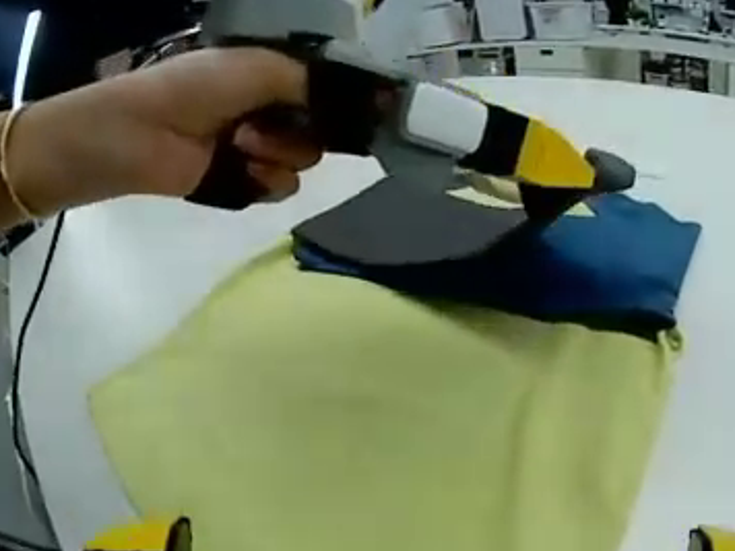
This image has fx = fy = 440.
The picture puts the point at x=151, y=73 at a depth of 14.7 cm.
The camera depth at the point at x=343, y=378 is 24.5 cm.
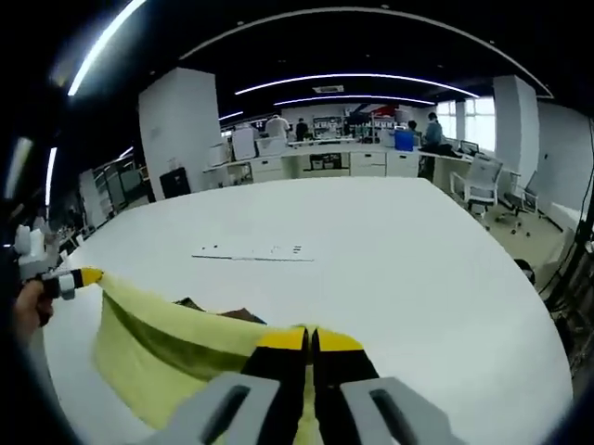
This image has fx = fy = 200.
The picture puts the point at x=239, y=178 at a depth of 293.9 cm.
The camera depth at the point at x=402, y=133 is 189.2 cm.
